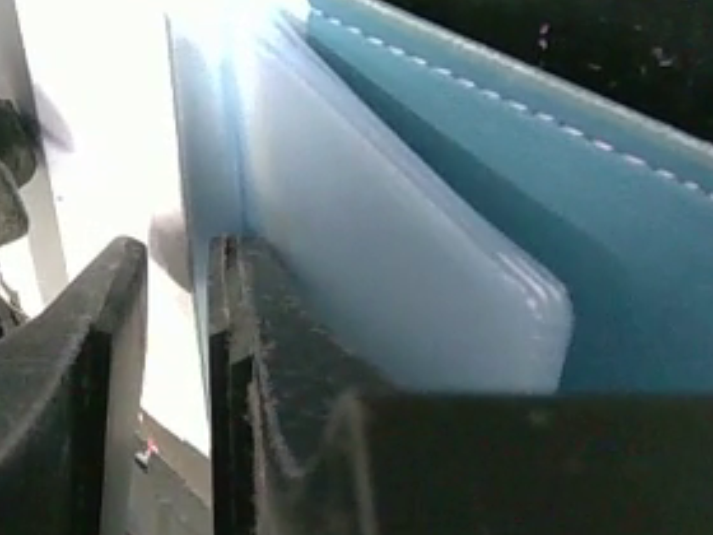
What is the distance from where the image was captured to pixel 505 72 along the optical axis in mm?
97

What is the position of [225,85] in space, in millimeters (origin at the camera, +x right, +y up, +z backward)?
(-16, 23, -123)

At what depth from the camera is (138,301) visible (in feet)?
0.430

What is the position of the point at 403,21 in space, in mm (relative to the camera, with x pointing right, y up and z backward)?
(5, 25, -103)

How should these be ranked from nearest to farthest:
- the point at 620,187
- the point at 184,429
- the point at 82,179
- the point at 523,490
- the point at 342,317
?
the point at 523,490 < the point at 620,187 < the point at 342,317 < the point at 82,179 < the point at 184,429

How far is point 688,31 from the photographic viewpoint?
0.089m

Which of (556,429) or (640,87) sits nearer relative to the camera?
(556,429)

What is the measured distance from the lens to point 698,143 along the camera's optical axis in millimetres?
89

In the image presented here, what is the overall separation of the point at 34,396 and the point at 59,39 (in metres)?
0.077

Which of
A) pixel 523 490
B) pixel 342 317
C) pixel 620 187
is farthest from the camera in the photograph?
pixel 342 317

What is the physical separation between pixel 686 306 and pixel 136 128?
7.9 centimetres

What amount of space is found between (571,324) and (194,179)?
0.186ft

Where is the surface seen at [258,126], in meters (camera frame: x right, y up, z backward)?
(-0.012, 0.017, -0.123)

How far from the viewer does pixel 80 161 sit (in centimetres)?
15.7

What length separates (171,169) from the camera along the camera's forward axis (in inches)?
5.53

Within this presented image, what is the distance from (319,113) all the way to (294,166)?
0.011 meters

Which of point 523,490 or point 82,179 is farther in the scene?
point 82,179

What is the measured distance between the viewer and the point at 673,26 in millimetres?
90

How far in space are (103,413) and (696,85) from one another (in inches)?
2.42

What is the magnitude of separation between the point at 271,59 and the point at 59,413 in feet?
0.170

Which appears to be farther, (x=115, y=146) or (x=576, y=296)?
(x=115, y=146)

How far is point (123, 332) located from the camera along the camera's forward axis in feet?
0.365

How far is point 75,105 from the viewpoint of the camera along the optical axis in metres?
0.149
